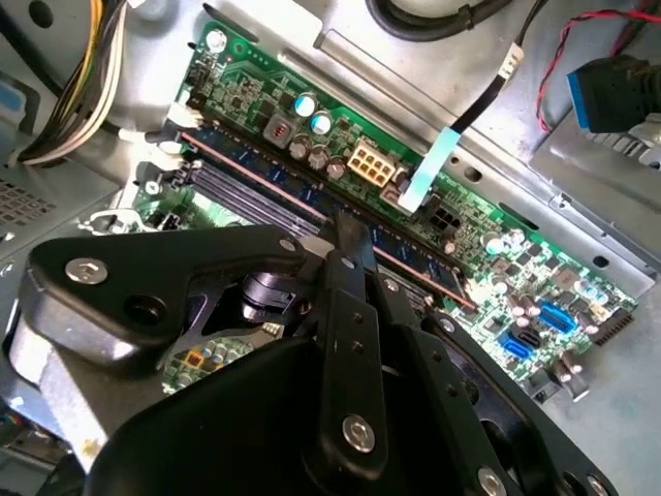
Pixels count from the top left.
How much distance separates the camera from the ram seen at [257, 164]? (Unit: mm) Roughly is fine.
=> ~162 millimeters.
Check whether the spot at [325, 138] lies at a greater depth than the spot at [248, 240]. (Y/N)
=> Y.
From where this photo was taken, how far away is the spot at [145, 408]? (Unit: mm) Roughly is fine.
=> ~60 millimeters.
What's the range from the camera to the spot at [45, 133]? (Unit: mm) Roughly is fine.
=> ~173 millimeters.
